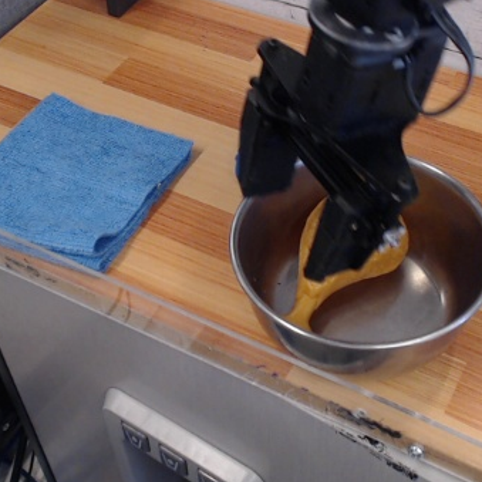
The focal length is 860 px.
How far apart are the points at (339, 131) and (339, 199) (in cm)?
2.6
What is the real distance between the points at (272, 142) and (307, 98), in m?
0.051
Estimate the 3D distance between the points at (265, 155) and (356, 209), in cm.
7.2
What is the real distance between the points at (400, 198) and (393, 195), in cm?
0.3
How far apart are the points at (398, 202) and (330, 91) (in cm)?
4.8
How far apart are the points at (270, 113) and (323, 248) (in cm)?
6.3
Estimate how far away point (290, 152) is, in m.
0.388
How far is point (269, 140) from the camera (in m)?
0.375
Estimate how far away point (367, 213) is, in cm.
32.7
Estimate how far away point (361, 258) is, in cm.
36.2
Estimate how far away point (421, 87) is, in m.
0.337
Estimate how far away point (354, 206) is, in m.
0.322
